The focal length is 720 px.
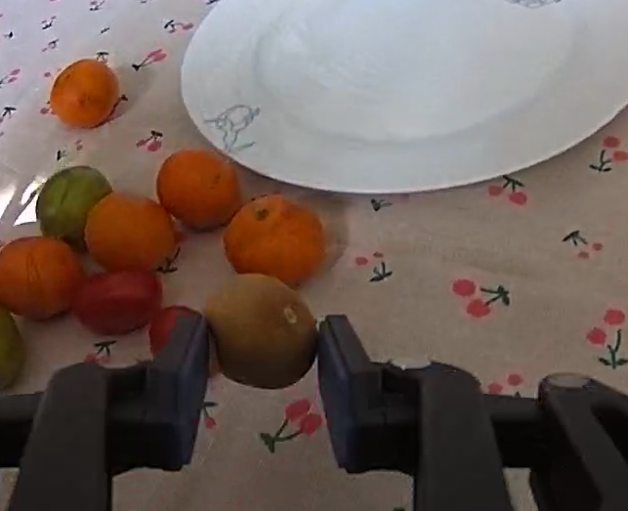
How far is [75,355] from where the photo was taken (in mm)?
237

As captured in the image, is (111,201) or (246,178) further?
(246,178)

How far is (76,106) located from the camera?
1.009 feet

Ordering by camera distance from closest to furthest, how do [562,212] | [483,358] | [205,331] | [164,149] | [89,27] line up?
[205,331]
[483,358]
[562,212]
[164,149]
[89,27]

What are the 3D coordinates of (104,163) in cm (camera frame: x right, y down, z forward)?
(-8.9, -3.8, 30.0)

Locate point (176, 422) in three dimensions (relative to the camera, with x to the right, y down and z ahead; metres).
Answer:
(-0.018, 0.022, 0.094)

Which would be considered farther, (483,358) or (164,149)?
(164,149)

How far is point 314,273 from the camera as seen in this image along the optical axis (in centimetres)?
23.6

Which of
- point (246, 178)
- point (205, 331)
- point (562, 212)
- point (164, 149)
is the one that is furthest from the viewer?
point (164, 149)

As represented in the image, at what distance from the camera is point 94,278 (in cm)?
23.7

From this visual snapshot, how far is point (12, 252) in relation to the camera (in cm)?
23.9

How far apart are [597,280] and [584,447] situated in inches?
5.80

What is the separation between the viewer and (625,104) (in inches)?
9.21

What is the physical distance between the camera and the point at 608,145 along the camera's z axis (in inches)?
9.66

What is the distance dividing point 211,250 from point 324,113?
0.07 m

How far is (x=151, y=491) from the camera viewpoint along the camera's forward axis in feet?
0.65

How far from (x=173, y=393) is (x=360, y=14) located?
266 mm

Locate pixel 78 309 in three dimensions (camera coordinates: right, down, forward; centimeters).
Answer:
(-7.9, 1.9, 23.6)

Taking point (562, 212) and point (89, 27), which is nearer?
point (562, 212)

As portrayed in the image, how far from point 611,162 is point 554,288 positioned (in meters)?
0.06

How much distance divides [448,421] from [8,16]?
427 millimetres

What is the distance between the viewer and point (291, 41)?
0.32 m

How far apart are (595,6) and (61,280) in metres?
0.24
